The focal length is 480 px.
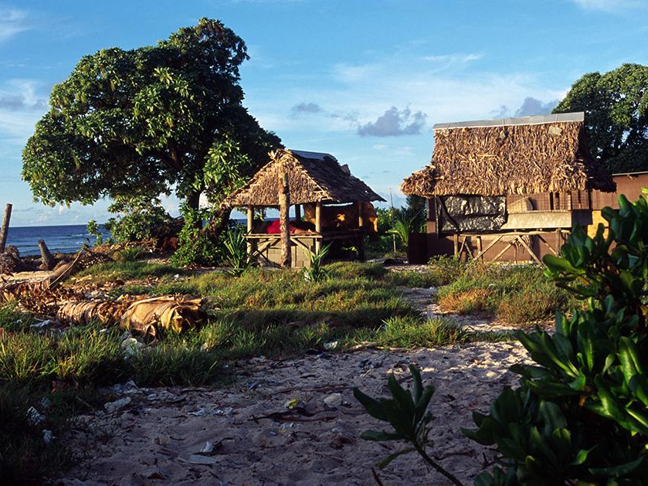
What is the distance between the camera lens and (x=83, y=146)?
1622 centimetres

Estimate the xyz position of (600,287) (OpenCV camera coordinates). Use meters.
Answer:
(0.83, 0.13, 1.43)

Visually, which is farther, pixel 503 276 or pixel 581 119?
pixel 581 119

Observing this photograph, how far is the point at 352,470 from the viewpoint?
8.65ft

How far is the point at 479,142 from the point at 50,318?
1171 cm

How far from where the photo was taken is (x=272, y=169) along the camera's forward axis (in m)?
14.0

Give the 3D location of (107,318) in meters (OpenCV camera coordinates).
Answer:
(-2.75, 0.97, 6.20)

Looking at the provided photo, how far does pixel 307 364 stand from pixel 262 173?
32.7ft

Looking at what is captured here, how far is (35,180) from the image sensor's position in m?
15.7

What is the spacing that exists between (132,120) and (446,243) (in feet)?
34.5

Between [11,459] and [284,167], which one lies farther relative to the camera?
[284,167]

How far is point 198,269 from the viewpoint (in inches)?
568

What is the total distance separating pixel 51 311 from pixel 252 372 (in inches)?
170

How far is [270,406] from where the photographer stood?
359cm

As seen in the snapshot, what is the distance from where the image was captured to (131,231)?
18.2m

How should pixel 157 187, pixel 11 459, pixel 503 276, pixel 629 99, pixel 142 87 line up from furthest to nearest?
pixel 629 99
pixel 157 187
pixel 142 87
pixel 503 276
pixel 11 459

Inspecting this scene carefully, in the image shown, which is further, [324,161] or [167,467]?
[324,161]

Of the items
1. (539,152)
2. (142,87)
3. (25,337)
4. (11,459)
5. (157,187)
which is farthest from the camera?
(157,187)

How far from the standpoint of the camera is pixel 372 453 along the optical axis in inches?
112

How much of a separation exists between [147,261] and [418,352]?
1292cm

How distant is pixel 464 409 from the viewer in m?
3.42

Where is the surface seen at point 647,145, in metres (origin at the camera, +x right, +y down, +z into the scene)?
(15.51, -4.66, 22.63)

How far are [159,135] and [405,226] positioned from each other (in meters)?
8.80
